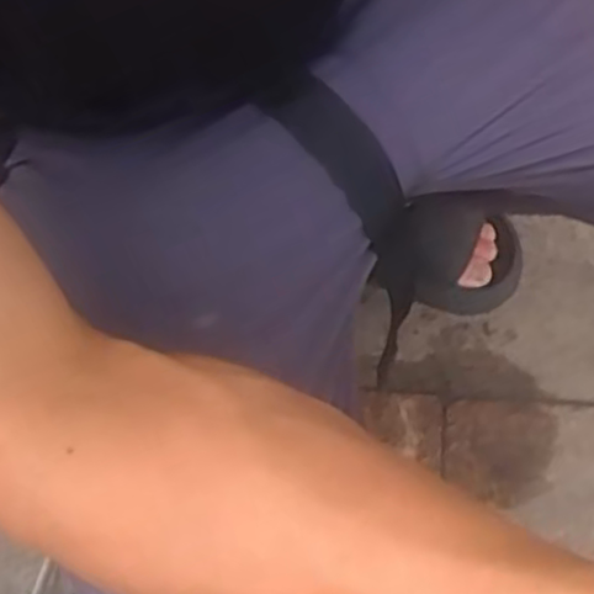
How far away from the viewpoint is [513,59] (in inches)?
16.68

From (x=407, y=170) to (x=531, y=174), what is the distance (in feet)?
0.249

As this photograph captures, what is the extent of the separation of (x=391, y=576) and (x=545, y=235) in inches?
22.42

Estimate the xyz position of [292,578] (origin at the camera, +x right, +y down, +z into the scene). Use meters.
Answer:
(-0.001, 0.085, 0.242)

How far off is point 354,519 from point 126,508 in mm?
69

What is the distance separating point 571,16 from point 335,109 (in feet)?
0.409

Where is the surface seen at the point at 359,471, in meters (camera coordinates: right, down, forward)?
(0.020, 0.056, 0.259)

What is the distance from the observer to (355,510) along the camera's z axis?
0.247m

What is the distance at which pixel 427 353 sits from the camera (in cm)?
70.6

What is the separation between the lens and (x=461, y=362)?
2.301 feet

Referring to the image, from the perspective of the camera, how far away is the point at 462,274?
0.708 metres

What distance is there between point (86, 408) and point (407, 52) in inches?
10.14

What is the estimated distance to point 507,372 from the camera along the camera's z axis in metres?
0.693

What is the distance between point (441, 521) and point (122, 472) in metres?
0.098

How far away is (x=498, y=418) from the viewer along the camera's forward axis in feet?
2.212

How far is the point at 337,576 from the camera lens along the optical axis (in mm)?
240

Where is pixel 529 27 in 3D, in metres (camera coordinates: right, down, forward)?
(0.115, -0.129, 0.427)

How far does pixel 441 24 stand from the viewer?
432 mm
